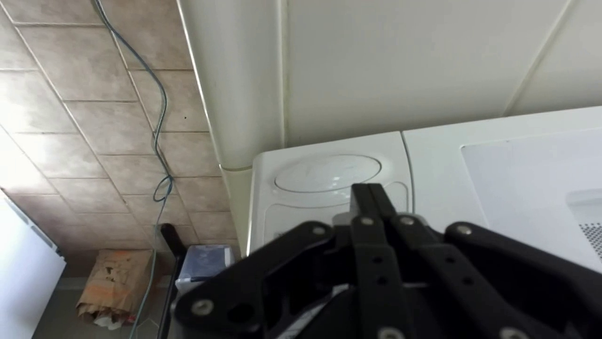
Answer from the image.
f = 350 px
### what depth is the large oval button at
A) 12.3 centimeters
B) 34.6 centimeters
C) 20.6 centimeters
C

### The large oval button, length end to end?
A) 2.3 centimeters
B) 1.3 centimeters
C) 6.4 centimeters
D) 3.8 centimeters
C

